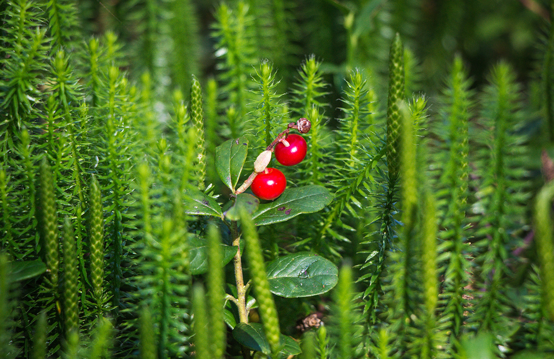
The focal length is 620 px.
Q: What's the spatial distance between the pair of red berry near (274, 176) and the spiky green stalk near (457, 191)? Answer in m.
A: 0.044 metres.
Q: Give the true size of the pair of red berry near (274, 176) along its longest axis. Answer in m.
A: 0.018 metres.
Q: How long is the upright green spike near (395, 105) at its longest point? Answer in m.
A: 0.033 metres.
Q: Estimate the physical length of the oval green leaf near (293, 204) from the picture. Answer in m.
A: 0.019 metres.
